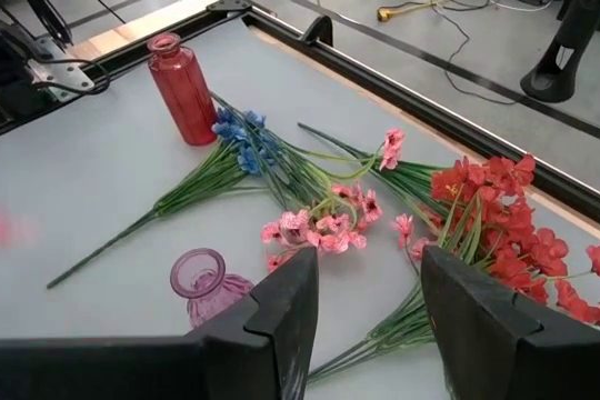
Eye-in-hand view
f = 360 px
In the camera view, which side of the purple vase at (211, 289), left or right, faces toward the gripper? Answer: Right.
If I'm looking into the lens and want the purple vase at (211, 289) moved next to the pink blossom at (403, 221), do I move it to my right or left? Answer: Left.
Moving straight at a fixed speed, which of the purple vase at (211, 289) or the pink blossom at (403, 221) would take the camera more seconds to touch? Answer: The pink blossom.
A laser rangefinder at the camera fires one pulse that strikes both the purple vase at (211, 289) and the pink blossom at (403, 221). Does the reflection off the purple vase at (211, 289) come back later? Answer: No.
